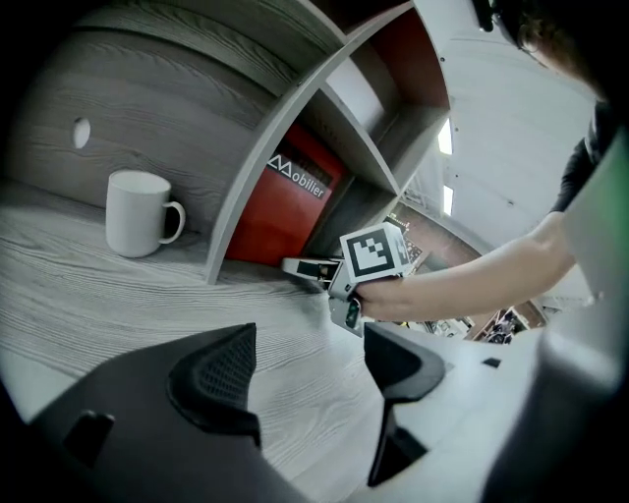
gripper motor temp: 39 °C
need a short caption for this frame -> Gripper facing a wood-grain shelf unit
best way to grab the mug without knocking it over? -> Grip the handle, keep it upright
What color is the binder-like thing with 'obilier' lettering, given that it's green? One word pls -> Red
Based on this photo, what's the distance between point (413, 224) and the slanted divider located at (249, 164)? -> Approx. 19.0 ft
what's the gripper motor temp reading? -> The gripper motor is reading 39 °C.
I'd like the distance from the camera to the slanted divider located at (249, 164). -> Approx. 0.5 ft
